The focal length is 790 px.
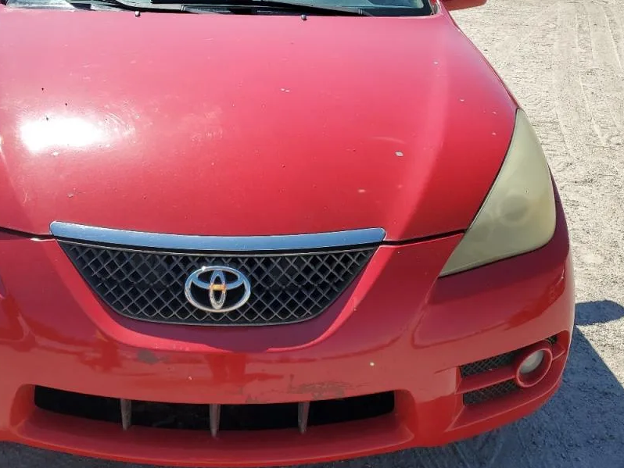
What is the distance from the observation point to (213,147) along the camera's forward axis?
185cm

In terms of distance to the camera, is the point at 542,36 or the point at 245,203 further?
the point at 542,36

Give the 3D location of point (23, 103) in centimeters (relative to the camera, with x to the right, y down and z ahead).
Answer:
(-75, -34, 197)

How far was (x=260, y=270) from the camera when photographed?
5.42 feet

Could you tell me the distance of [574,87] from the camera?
6.11 meters

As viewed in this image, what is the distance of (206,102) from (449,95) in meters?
0.68

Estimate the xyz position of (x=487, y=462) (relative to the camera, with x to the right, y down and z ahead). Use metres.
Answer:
(0.48, 0.62, 2.25)

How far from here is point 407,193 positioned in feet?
5.94

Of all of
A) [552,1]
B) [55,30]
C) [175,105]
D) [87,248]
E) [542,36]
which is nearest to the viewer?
[87,248]

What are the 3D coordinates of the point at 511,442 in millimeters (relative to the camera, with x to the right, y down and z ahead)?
(560, 589, 2337)

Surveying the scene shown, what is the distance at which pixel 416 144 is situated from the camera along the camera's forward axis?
1955 mm

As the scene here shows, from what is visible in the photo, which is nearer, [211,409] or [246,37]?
[211,409]

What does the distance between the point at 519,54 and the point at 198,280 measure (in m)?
6.13

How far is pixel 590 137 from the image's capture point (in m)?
4.97

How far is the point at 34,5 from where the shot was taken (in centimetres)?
266

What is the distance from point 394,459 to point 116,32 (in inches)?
59.8

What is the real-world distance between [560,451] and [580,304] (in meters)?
0.92

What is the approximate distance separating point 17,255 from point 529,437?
1.54 metres

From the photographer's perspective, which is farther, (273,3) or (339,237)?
(273,3)

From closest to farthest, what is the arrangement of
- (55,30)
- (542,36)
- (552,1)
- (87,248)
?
(87,248) < (55,30) < (542,36) < (552,1)

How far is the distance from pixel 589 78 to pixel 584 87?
1.11ft

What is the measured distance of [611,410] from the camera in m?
2.50

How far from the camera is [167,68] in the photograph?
7.15 ft
